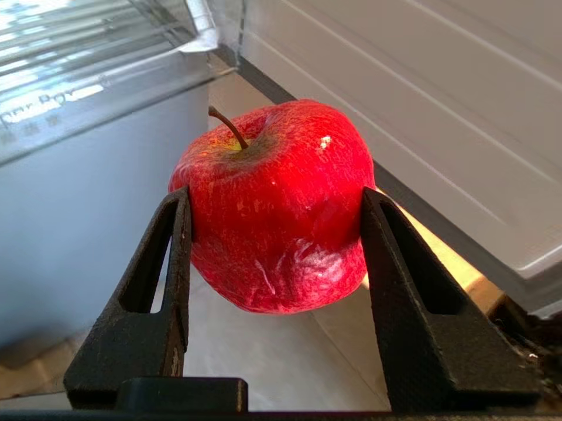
**How far away from the viewer does the point at <242, 245> sit? (in inches) A rough figure will do. Say it as you would aloud.**
Four inches.

**How far is the point at <137, 352> from the point at <242, 245>? (in inches) A rough figure will do. Say it as you would aloud.**
Two inches.

**For this image, determine the depth of the red apple at pixel <279, 234>. (in inches) A rough figure will do. Say it as you would aloud.**
Four inches.

**If I drew a straight line from the point at <113, 278> to the red apple at pixel <279, 234>, how long would it be? (in inches) A rough figure will do. Say it as you would aloud.**
Thirty-five inches.

